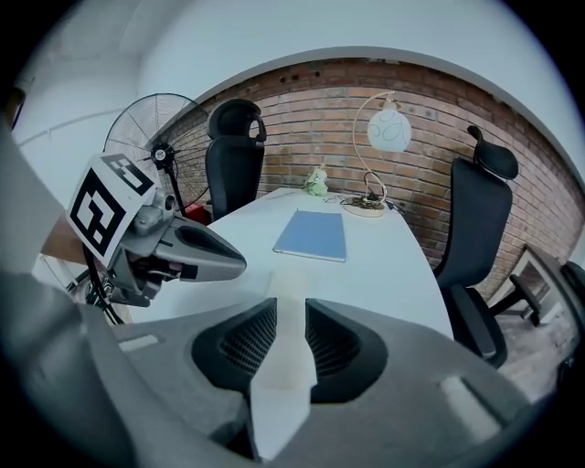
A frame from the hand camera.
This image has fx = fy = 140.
Prompt: Looking at this photo, what's the depth of the case located at (293, 280)? A rough figure will do.
Response: About 223 mm.

Prompt: Which of these is closer to the viewer: the surface at (363, 324) or the surface at (276, 276)?
Response: The surface at (363, 324).

Prompt: Okay, how far behind the surface at (252, 242) does the surface at (344, 181) sit? A rough figure will do.
Response: About 355 mm.

Prompt: Depth to the surface at (374, 185), please. A rough figure will do.
Response: About 615 mm.

